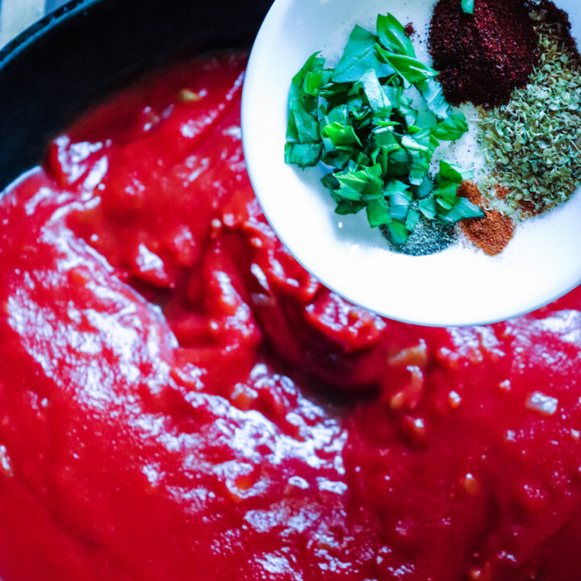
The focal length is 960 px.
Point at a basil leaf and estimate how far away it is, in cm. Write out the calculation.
Pixel: (360, 58)
Opposite edges: (346, 81), (374, 35)
Apparent size = sqrt((374 - 346)^2 + (81 - 35)^2) = 54 px
Physical size: about 1.7 cm
Depth = focal length * physical size / apparent size = 960 * 1.7 / 54 = 30.2 cm
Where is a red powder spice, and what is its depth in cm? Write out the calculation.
Pixel: (487, 225)
Opposite edges: (462, 181), (501, 251)
Apparent size = sqrt((501 - 462)^2 + (251 - 181)^2) = 80 px
Physical size: about 2.5 cm
Depth = focal length * physical size / apparent size = 960 * 2.5 / 80 = 30.0 cm
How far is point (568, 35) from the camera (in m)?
0.300
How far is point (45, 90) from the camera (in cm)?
34.9
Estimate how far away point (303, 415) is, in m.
0.352
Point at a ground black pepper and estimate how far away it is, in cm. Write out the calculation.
Pixel: (424, 237)
Opposite edges: (387, 242), (457, 233)
Apparent size = sqrt((457 - 387)^2 + (242 - 233)^2) = 71 px
Physical size: about 2.2 cm
Depth = focal length * physical size / apparent size = 960 * 2.2 / 71 = 29.7 cm
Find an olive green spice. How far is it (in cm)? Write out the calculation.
Pixel: (538, 132)
Opposite edges: (519, 216), (561, 26)
Apparent size = sqrt((561 - 519)^2 + (216 - 26)^2) = 195 px
Physical size: about 6.1 cm
Depth = focal length * physical size / apparent size = 960 * 6.1 / 195 = 30.0 cm
